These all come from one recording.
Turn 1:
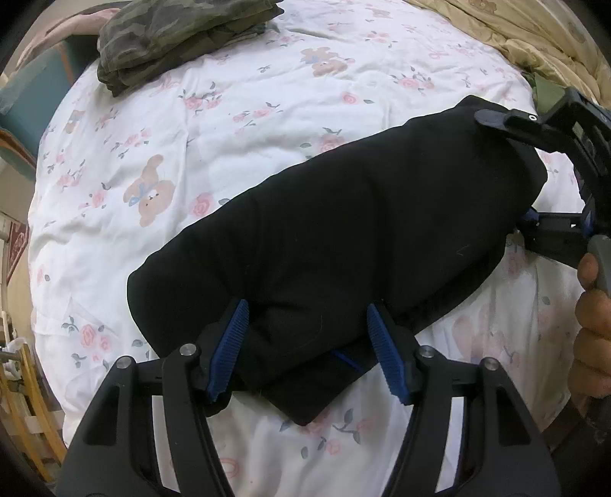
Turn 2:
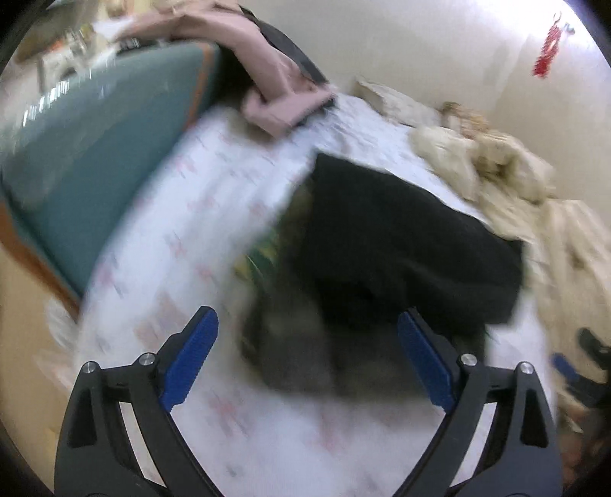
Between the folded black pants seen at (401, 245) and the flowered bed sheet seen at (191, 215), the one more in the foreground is the folded black pants.
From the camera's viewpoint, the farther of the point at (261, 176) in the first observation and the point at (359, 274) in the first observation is the point at (261, 176) in the first observation.
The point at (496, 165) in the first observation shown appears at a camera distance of 106mm.
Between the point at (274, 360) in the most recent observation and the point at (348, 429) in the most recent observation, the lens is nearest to the point at (274, 360) in the most recent observation.
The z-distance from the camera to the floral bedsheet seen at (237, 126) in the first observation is 173mm.
